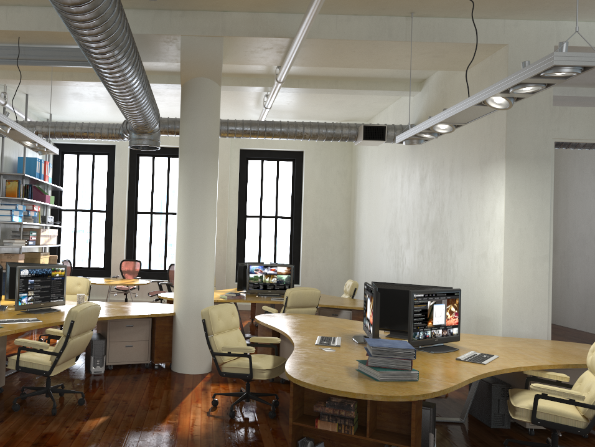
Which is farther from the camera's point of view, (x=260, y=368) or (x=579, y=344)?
(x=579, y=344)

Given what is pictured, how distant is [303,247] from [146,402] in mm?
8570

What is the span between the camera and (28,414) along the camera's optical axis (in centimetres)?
474

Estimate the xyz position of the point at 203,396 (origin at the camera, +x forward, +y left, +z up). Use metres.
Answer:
(5.83, 1.00, -1.85)

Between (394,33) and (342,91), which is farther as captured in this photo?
(342,91)

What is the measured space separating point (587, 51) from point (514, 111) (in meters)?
1.26

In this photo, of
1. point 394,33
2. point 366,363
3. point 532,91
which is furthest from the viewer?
point 394,33

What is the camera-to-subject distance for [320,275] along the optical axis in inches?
543

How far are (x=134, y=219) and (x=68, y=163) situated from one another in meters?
6.45

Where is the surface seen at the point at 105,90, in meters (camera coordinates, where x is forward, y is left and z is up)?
(9.98, 3.59, 2.53)

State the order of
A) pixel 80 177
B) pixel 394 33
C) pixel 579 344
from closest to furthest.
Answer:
pixel 579 344 < pixel 394 33 < pixel 80 177

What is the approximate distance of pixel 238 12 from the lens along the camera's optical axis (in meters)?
6.68

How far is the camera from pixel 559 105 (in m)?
11.5

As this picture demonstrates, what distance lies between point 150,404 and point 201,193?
265 centimetres

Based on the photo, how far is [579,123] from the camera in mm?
7324

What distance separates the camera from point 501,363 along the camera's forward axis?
4945 mm

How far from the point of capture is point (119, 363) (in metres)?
6.64

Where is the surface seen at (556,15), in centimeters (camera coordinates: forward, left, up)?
(715, -296, 243)

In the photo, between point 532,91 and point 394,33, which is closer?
point 532,91

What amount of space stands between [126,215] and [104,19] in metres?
9.36

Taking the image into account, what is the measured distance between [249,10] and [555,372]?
498 centimetres

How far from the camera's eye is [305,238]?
542 inches

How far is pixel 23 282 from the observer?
5.93 m
